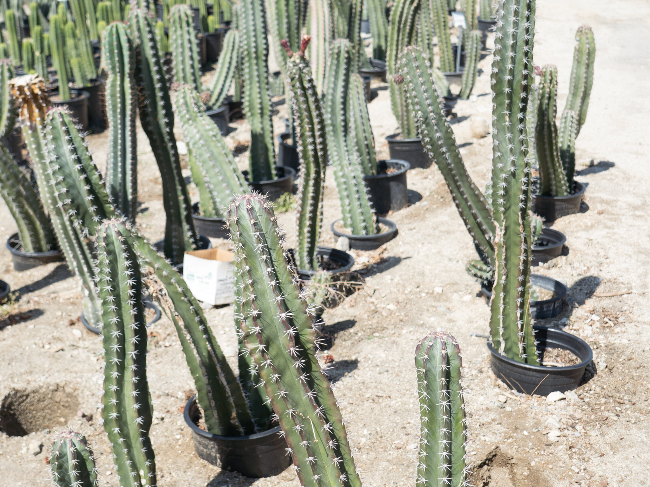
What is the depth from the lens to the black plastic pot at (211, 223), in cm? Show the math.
Edge pixels: (192, 213), (229, 236)
True size parallel to the image plane ≈ 30.1 cm
Apparent size = √((229 - 192)² + (236 - 213)²) = 44 px
Focal length ≈ 790 px
Distance from the camera = focal length × true size / apparent size = 790 × 30.1 / 44 = 540.4 cm
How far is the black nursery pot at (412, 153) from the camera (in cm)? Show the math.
Edge pixels: (389, 153), (432, 160)
True size parallel to the image plane ≈ 35.1 cm
Apparent size = √((432 - 389)² + (160 - 153)²) = 44 px
Distance from the camera = focal length × true size / apparent size = 790 × 35.1 / 44 = 630.2 cm
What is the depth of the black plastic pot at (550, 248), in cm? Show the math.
Edge pixels: (546, 227), (546, 262)
True size parallel to the image plane ≈ 20.5 cm
Apparent size = 262 - 227 = 35 px
Distance from the camera = focal length × true size / apparent size = 790 × 20.5 / 35 = 462.7 cm
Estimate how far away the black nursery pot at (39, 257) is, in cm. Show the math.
Edge pixels: (9, 251), (62, 251)
True size parallel to the image plane ≈ 35.1 cm
Apparent size = 62 - 9 = 53 px
Distance from the camera = focal length × true size / apparent size = 790 × 35.1 / 53 = 523.2 cm
